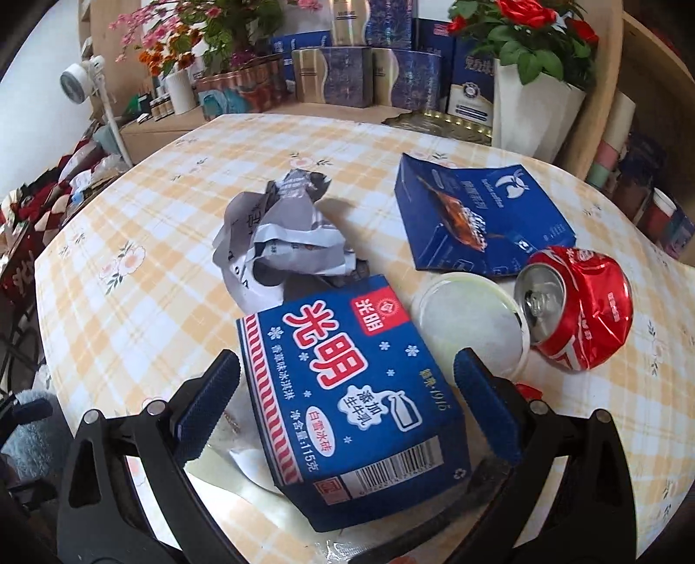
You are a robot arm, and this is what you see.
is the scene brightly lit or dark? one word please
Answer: bright
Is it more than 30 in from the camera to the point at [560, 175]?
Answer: nope
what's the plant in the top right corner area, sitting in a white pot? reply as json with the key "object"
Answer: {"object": "red flowers with green leaves"}
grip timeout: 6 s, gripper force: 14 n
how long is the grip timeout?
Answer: the grip timeout is 6 s.
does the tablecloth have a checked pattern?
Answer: yes, the tablecloth is checked.
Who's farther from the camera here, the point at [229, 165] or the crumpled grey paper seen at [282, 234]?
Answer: the point at [229, 165]
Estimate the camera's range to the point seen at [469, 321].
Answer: about 5.3 in
